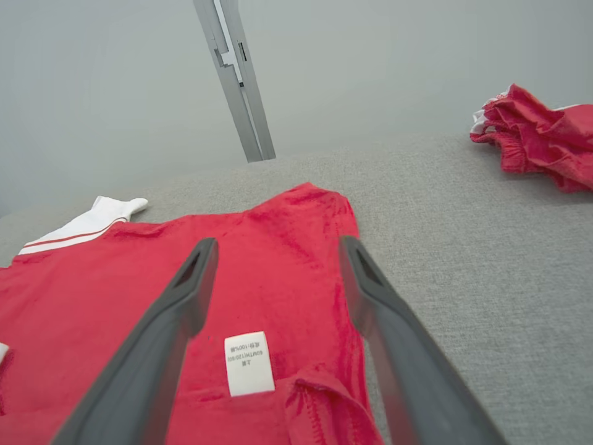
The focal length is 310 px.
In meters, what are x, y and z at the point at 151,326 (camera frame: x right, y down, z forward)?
(-0.034, 0.024, 0.068)

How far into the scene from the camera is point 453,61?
0.62 meters

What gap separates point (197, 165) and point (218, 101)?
18.3 centimetres

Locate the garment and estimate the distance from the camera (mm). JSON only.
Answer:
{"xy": [118, 291], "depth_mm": 263}

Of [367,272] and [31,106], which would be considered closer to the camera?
[367,272]

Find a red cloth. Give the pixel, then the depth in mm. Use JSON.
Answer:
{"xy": [570, 142], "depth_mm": 244}

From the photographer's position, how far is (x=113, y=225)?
0.33 metres

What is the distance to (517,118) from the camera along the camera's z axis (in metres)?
0.29

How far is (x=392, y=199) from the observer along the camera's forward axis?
29.9 cm

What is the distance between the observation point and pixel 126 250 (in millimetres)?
307

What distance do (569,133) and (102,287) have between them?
410mm

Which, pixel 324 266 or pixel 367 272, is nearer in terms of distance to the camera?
pixel 367 272

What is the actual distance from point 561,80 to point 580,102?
2.85 inches

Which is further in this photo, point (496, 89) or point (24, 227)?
point (496, 89)

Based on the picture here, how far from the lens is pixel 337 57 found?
0.62 m

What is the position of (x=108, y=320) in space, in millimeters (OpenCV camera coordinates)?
(-157, 82, 239)

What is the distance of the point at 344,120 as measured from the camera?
70.3 centimetres

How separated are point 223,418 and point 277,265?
114mm

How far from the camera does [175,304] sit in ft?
0.25
